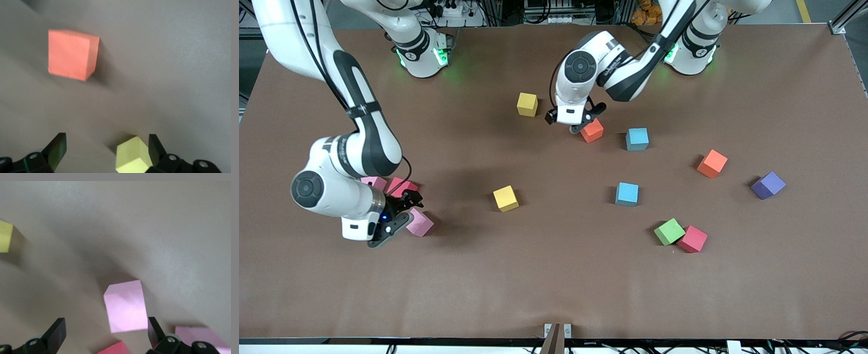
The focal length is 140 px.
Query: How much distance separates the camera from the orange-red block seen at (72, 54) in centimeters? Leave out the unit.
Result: 19.7
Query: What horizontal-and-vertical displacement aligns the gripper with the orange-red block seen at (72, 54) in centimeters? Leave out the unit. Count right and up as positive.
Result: -5.2, 10.6
